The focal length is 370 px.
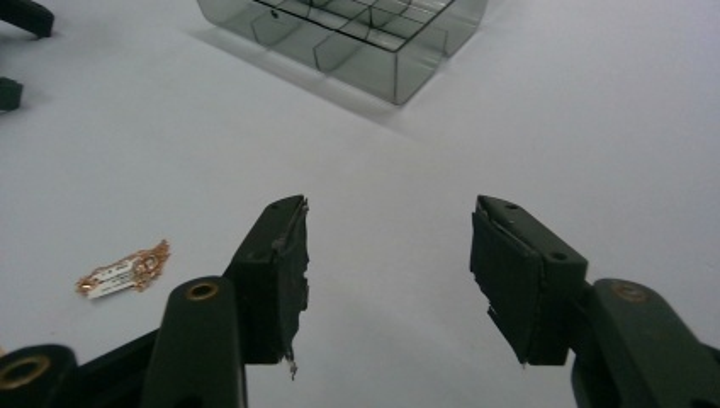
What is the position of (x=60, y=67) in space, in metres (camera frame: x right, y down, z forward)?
(-0.235, -0.107, 0.288)

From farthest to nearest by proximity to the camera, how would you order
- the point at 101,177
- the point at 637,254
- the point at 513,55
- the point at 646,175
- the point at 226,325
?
the point at 513,55
the point at 101,177
the point at 646,175
the point at 637,254
the point at 226,325

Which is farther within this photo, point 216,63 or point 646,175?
point 216,63

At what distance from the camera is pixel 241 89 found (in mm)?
257

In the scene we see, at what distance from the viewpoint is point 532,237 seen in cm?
7.8

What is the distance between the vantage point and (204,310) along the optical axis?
63mm

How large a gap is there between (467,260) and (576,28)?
21.5cm

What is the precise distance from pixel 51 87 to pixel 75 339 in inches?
8.20

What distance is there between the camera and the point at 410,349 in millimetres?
156

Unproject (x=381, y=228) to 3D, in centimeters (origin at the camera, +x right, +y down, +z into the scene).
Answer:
(1.1, 1.3, 18.9)

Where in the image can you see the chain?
(123, 271)

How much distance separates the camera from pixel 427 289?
170 millimetres

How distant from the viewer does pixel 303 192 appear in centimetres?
20.4

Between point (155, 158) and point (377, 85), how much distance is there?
0.15 metres

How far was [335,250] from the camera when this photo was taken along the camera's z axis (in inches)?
7.23

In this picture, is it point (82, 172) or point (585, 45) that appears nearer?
point (82, 172)

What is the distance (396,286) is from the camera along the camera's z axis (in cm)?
17.2

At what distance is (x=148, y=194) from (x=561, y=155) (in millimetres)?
236
